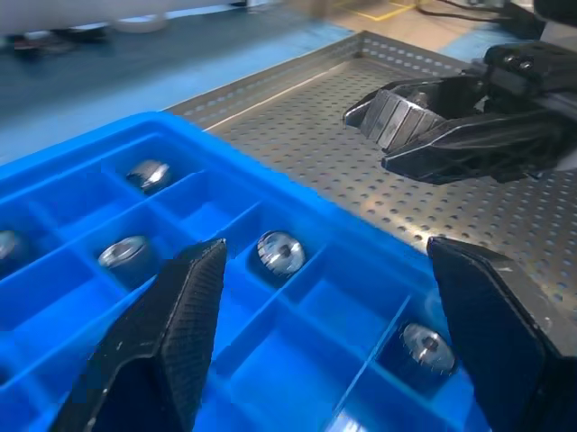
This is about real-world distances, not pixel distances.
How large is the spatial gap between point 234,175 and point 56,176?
0.119 meters

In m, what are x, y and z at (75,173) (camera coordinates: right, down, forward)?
(-0.148, -0.032, 0.240)

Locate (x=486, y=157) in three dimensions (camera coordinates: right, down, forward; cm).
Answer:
(7.6, -2.4, 13.7)

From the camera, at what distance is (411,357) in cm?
17.7

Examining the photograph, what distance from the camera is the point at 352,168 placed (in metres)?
0.347

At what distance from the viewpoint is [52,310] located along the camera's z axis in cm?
20.3

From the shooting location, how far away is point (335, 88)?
0.481 m

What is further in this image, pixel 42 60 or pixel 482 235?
pixel 42 60

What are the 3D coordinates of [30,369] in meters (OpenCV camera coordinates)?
(-0.112, 0.064, 0.149)

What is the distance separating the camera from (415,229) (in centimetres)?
29.0

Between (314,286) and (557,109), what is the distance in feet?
0.506

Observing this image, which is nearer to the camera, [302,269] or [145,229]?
[302,269]

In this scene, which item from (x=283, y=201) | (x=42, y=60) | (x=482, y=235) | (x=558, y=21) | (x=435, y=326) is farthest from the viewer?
(x=42, y=60)

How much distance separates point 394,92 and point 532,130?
0.058 meters

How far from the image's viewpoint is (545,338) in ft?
0.197

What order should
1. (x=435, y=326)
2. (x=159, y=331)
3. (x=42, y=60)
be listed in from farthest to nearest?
(x=42, y=60) > (x=435, y=326) > (x=159, y=331)

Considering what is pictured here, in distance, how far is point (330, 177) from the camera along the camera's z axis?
0.334 m

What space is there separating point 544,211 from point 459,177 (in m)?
0.246

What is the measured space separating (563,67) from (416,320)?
0.140m

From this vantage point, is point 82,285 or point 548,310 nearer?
point 548,310

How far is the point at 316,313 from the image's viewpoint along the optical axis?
0.214 m

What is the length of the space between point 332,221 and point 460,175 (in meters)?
0.083

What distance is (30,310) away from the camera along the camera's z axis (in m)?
0.196
